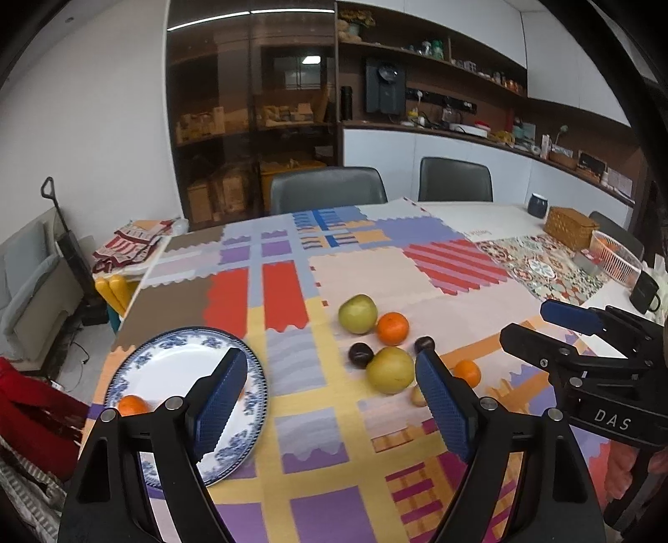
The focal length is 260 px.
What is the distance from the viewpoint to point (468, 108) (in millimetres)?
1426

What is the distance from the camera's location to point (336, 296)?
39.3cm

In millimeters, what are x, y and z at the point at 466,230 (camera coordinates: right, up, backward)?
(366, 145, -612)

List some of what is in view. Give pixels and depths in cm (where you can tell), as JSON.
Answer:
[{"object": "wicker box", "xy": [570, 227]}, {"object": "patchwork cloth", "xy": [375, 267], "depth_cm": 46.1}, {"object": "pink mesh basket", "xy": [617, 255]}, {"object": "blue-and-white plate", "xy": [166, 368], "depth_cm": 26.7}, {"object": "black mug", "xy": [644, 290]}, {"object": "orange", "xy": [132, 404], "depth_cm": 19.0}]

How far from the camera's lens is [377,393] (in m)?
0.257

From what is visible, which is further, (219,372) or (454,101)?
(454,101)

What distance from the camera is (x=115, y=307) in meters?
0.964

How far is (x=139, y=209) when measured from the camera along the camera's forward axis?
1.300 metres

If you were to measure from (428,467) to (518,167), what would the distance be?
2037 millimetres

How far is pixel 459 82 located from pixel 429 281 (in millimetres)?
1947

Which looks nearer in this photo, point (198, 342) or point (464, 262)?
point (198, 342)

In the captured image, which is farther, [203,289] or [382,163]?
[382,163]

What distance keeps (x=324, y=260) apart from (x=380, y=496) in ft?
1.297

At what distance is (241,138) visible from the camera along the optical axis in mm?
1102

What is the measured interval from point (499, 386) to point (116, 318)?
5.342 feet

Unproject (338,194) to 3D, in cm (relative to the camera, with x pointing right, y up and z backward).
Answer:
(2.4, 27.6, -76.0)

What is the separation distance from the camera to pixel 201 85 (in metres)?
0.901

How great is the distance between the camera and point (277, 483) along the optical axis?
0.175 meters
